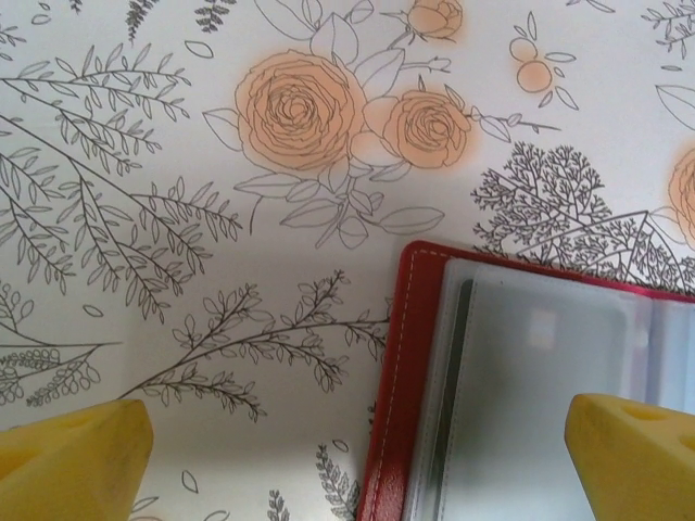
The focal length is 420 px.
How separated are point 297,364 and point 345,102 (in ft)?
0.269

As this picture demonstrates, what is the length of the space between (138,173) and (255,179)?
0.034m

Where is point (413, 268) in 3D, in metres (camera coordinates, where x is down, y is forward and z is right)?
(0.002, 0.130, 0.019)

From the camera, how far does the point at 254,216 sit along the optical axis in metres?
0.127

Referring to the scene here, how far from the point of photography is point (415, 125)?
135mm

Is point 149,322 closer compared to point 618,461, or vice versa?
point 618,461

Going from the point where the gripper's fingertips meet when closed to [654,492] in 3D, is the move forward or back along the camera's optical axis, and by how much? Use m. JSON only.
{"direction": "back", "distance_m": 0.025}

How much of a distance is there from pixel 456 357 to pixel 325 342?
1.59 inches

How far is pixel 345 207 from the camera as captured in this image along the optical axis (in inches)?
5.12

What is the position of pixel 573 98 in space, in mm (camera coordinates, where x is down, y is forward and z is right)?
(-56, 143, 76)

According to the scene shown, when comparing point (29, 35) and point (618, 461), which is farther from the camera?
point (29, 35)

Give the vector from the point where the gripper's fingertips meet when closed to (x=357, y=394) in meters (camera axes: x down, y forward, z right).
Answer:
(0.005, 0.031, 0.000)

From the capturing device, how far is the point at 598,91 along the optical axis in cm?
14.5

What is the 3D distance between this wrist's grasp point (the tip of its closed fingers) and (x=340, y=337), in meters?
0.034

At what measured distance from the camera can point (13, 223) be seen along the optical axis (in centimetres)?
11.8

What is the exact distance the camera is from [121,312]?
0.391ft

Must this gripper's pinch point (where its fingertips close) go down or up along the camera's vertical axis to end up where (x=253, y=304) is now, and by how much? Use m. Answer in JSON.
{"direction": "up", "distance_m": 0.022}

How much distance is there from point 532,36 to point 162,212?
13.5 cm

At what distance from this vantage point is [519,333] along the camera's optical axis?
13.2 cm

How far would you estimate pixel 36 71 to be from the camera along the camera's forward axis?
0.124 m

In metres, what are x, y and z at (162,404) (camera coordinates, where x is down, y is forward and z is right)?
(0.040, 0.118, -0.053)

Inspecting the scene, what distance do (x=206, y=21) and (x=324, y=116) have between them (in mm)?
47

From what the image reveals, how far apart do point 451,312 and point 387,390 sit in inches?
1.21

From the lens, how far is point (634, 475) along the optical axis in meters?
0.073

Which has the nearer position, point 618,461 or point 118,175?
point 618,461
